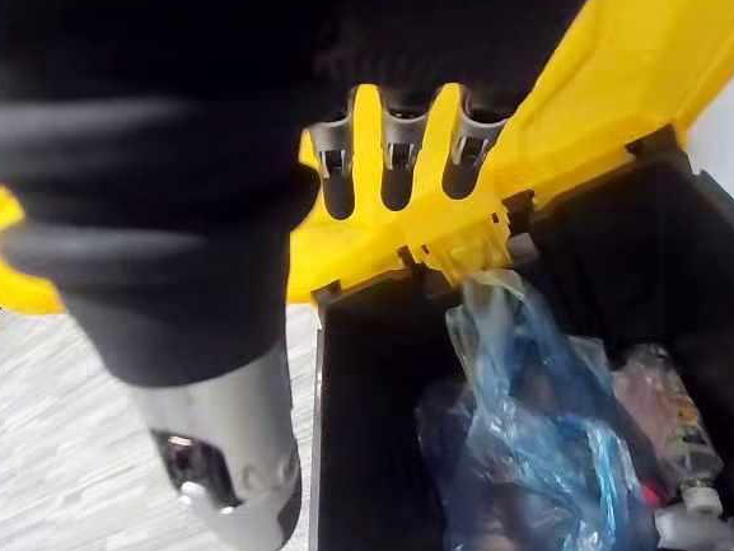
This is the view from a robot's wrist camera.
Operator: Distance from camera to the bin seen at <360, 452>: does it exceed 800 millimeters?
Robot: no
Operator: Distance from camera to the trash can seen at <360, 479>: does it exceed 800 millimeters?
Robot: no
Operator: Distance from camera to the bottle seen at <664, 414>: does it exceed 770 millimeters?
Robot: no
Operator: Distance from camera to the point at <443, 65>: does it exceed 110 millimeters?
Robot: no
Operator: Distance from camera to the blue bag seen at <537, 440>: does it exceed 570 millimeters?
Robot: no
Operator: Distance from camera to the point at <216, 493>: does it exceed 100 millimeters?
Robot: no
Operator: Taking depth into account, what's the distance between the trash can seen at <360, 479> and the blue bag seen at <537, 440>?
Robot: around 181 millimeters
